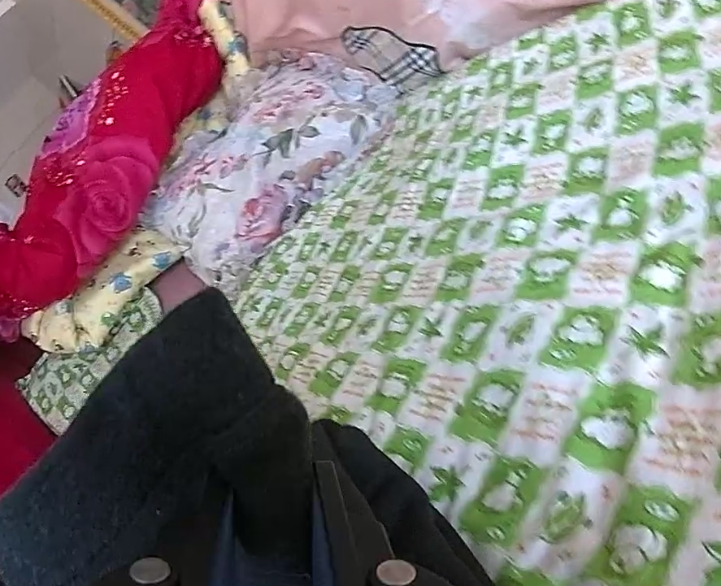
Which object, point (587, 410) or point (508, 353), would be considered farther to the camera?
point (508, 353)

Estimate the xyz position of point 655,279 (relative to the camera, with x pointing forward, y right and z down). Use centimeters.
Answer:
(24.2, 16.4, -1.2)

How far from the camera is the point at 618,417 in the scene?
205mm

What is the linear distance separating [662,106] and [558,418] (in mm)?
235

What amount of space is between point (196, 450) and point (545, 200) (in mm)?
324

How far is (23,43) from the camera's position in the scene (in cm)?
209.7

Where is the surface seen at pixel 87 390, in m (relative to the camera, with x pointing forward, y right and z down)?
(0.765, -0.472, 0.165)

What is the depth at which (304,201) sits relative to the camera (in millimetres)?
715

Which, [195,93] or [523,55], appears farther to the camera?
[195,93]

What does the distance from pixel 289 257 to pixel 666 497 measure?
21.17 inches

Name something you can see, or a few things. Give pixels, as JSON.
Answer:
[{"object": "green checked bedspread", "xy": [720, 421]}]

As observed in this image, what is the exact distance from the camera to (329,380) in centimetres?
39.7

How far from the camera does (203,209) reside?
73.1cm

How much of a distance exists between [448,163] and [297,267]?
0.234m

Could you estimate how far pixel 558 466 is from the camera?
209 millimetres

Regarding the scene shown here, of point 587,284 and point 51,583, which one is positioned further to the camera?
point 587,284

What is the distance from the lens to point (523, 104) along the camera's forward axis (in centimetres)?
41.7

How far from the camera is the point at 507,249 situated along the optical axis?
35.1cm
